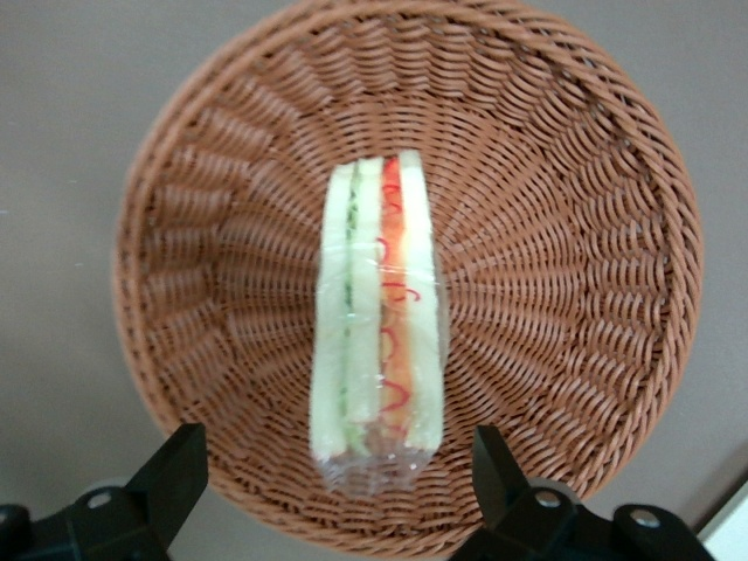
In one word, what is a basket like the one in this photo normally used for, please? Holding
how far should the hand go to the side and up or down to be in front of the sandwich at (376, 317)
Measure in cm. Right: 1.2 cm, up: 3.6 cm
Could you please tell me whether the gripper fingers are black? Yes, they are black.
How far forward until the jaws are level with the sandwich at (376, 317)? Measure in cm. 2.6 cm
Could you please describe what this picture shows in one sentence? A wrapped sandwich lies in a round woven brown basket on a grey surface, with two black gripper fingers at the bottom edge of the view.
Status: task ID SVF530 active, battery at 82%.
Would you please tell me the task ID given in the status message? The task ID is SVF530.
